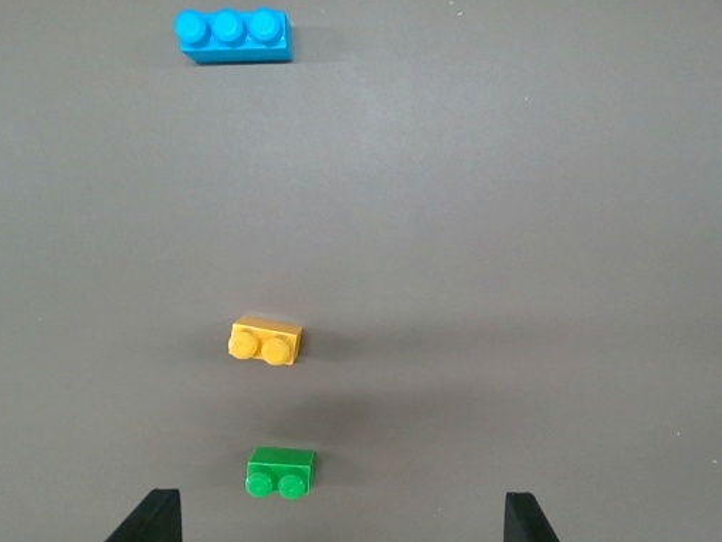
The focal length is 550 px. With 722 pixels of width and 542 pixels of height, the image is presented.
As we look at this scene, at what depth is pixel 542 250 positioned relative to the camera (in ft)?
1.797

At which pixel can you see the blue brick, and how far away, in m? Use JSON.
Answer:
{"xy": [233, 33], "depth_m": 0.487}

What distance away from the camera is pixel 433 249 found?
55.1cm

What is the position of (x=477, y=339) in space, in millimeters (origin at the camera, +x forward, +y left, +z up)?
(560, -120, -71)

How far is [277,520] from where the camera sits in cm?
59.0

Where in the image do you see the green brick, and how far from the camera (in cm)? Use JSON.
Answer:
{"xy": [280, 471], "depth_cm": 54.1}

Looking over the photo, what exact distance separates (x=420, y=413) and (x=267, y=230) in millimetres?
246

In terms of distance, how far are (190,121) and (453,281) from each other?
0.302m

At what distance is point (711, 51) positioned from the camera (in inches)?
20.52

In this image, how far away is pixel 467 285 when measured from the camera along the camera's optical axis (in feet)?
1.819

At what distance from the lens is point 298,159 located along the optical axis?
54.6cm

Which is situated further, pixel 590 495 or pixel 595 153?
pixel 590 495

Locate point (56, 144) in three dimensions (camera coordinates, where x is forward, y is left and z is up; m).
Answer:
(0.551, 0.298, 0.124)

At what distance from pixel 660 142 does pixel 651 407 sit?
273mm

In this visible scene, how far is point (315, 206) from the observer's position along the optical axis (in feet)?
1.806

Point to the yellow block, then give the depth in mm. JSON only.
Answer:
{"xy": [267, 344], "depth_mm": 513}

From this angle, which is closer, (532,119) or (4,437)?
(532,119)

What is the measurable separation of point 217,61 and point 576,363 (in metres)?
0.466

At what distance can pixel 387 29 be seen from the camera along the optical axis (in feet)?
1.736
